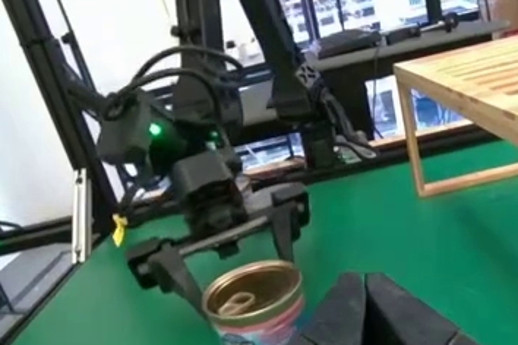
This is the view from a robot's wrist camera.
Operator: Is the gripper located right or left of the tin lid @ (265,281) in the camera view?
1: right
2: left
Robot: 1
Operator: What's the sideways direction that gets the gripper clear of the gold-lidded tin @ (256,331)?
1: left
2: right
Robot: 2
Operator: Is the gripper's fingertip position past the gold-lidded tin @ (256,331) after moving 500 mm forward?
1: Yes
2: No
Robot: 1
